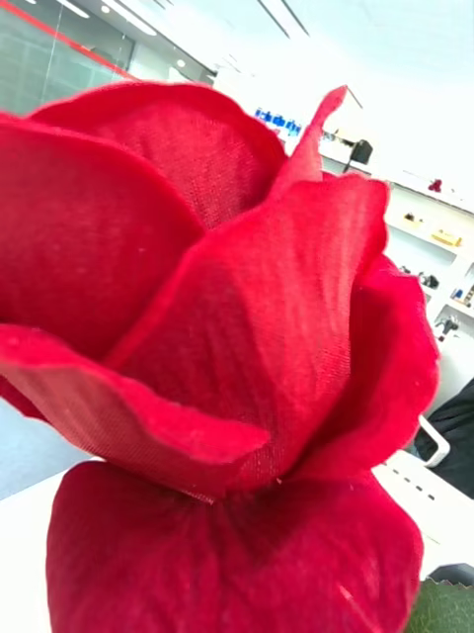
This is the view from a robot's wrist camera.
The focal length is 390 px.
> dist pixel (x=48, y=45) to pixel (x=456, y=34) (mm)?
Around 4416 millimeters
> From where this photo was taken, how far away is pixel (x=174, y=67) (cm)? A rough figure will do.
Around 562 centimeters
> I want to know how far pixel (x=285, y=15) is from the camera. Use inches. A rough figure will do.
Around 165 inches
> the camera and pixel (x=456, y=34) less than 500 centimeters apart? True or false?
True
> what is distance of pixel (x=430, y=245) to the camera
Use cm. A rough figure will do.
Around 479 centimeters
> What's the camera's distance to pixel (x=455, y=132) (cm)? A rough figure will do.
Around 455 centimeters
